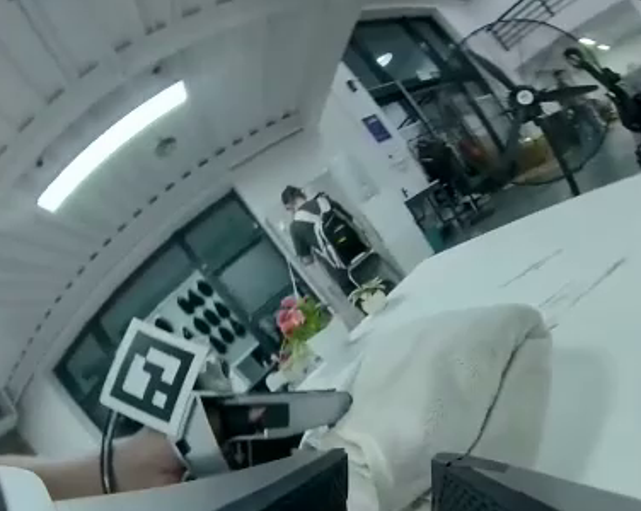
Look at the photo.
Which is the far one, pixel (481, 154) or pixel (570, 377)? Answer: Pixel (481, 154).
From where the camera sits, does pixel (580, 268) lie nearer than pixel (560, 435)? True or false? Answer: False.
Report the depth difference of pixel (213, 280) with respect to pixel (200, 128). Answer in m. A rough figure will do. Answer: About 0.7 m.
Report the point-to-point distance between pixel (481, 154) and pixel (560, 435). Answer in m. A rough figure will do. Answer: About 5.5 m.
